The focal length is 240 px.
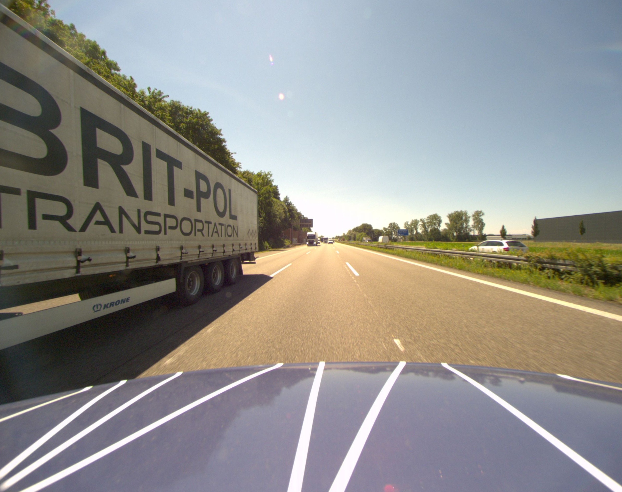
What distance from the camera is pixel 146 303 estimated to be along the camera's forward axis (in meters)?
4.57

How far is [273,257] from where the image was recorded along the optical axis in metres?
23.3

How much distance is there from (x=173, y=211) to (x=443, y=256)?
16.0 m

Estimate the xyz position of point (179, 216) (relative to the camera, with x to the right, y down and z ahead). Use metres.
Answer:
(-2.91, -0.66, 5.42)

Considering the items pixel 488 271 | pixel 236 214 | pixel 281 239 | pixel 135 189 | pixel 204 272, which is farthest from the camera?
pixel 281 239

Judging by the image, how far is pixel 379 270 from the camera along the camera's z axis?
1234 cm

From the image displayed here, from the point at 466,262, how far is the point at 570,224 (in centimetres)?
10003

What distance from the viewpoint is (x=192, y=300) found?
6037 mm

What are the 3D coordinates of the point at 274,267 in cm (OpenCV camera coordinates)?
(-225, 135, 1502)

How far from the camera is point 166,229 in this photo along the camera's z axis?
498cm

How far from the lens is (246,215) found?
10.1 meters

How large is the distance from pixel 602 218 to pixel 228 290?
105 metres

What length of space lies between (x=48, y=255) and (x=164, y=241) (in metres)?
2.02

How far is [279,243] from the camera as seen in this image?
60397 mm

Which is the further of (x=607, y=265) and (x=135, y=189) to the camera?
(x=607, y=265)

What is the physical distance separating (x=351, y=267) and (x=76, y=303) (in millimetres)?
11892

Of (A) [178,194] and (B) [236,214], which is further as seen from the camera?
(B) [236,214]

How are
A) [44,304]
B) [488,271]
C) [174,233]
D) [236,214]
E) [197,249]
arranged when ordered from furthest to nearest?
[488,271] > [236,214] > [197,249] > [174,233] > [44,304]

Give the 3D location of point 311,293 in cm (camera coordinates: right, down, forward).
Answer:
(1, 148, 741)

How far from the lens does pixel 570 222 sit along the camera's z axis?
7489 centimetres

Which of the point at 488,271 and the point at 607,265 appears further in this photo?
the point at 488,271

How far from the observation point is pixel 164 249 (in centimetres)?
494

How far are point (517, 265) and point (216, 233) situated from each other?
11.4m
